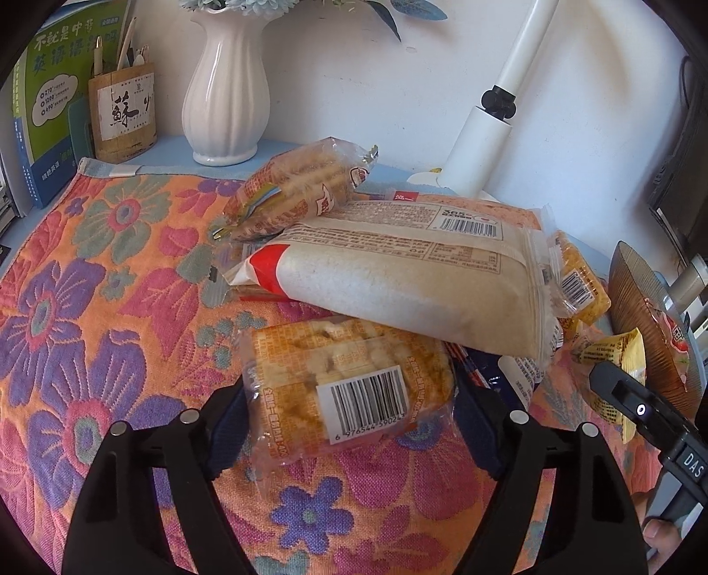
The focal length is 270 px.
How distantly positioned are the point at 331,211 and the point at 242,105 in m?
0.161

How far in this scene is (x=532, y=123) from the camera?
0.829ft

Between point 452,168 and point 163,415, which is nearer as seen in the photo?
point 163,415

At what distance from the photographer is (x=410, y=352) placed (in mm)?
101

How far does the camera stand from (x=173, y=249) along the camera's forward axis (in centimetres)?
14.9

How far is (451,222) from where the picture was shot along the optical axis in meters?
0.127

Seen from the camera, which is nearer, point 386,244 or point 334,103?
point 386,244

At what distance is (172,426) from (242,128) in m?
0.251

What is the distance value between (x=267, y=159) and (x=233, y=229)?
0.501 feet

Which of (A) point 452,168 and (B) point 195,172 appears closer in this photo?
(B) point 195,172

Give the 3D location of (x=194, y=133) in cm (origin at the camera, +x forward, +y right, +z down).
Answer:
(19.9, -15.4, -15.2)

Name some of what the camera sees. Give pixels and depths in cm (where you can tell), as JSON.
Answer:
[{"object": "biscuit roll", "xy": [301, 189], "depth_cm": 12.5}, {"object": "white vase", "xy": [225, 97], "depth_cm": 17.9}, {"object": "barcode", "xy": [349, 385], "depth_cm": 8.8}, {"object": "big white-and-red bag", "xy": [407, 283], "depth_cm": 8.9}, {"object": "pen holder", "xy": [124, 110]}, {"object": "floral cloth", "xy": [89, 309]}]

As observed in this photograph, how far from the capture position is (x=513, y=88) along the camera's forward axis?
17.4 cm

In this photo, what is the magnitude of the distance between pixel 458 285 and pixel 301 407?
0.064 m

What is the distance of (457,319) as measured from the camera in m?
0.083

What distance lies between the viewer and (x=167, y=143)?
260 millimetres

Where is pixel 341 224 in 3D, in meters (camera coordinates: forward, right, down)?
(0.128, -0.006, -0.032)

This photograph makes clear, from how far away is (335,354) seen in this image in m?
0.094
